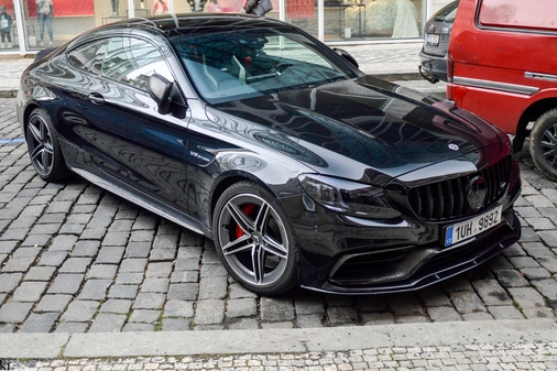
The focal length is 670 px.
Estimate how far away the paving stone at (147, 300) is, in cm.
410.2
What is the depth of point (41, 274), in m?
4.48
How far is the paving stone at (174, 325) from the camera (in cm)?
382.3
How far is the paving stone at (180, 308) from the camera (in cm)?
400.0
